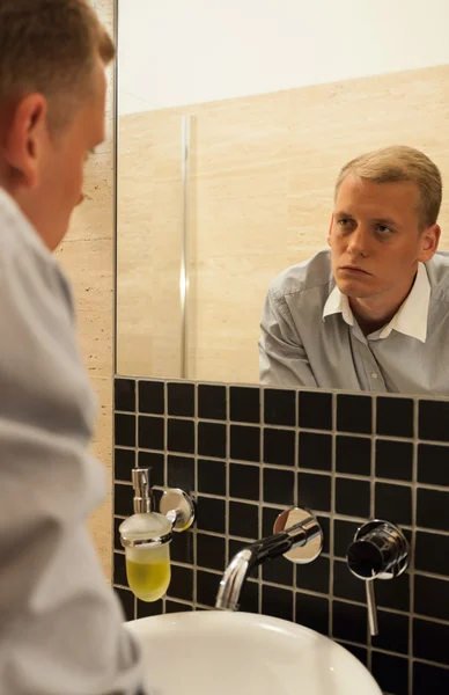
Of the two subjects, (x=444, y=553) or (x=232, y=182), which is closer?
(x=444, y=553)

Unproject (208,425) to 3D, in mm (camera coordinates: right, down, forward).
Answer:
(-26, 132, 1186)

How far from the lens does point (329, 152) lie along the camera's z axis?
1.08 metres

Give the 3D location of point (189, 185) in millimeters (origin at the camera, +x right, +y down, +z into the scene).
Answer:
(-61, -280, 1220)

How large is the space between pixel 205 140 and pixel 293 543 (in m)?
0.67

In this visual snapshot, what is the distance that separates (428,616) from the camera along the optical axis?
3.24 ft

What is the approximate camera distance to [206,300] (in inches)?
47.7

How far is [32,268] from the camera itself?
0.45 meters

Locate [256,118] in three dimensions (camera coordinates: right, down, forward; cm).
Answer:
(5, -37, 114)

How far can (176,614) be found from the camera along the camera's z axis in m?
1.06

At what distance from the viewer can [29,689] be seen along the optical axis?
0.44 meters

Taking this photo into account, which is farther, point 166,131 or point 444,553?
point 166,131

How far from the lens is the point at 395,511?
1.01m

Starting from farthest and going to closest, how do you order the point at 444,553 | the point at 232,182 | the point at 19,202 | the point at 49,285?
the point at 232,182 → the point at 444,553 → the point at 19,202 → the point at 49,285

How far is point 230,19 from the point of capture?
1173 mm

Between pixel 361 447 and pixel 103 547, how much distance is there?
591 millimetres

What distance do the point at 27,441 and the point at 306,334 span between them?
0.74 meters

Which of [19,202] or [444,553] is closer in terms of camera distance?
[19,202]

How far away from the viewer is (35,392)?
0.43 meters

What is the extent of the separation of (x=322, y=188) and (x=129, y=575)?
68 cm

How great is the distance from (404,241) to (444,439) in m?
0.29

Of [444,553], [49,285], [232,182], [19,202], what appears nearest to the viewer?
[49,285]

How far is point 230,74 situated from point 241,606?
0.88 metres
